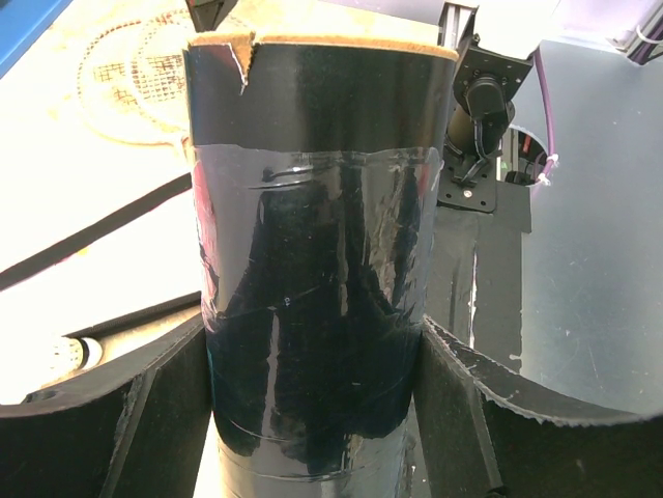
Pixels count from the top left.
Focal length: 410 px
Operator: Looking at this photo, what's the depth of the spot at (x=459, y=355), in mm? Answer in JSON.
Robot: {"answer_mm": 101}
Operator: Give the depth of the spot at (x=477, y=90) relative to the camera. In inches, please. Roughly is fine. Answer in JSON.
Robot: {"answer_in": 15}
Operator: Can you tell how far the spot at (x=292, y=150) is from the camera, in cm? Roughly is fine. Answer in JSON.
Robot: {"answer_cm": 8}
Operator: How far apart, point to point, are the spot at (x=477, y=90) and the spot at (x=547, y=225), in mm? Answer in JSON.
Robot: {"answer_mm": 178}
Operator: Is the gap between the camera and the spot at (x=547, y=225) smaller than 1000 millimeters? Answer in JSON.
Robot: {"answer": true}
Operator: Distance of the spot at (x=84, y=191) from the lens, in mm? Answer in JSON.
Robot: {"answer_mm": 404}
